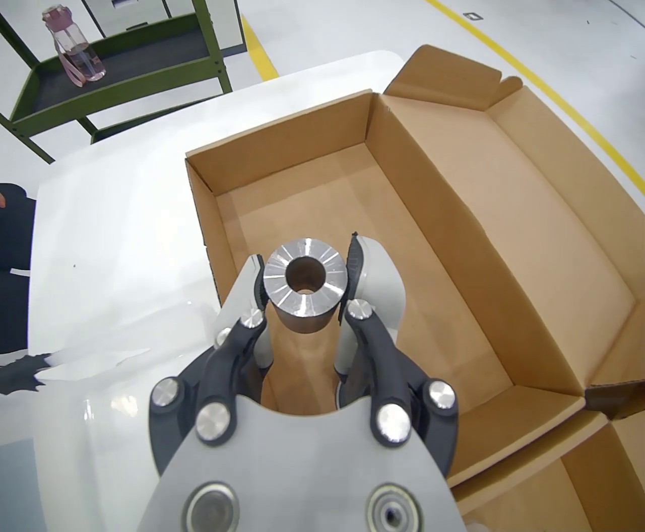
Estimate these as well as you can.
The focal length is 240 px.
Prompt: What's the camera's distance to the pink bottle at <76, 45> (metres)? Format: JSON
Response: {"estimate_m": 0.633}

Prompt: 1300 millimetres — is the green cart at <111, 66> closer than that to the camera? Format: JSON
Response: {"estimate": true}

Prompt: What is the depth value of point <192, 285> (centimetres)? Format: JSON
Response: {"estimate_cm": 25.9}

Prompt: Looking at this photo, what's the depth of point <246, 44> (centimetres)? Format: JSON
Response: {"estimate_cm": 143.0}

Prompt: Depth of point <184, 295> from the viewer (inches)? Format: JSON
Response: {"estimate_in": 10.0}

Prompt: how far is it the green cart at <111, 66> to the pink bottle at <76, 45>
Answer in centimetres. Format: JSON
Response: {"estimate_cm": 10.6}

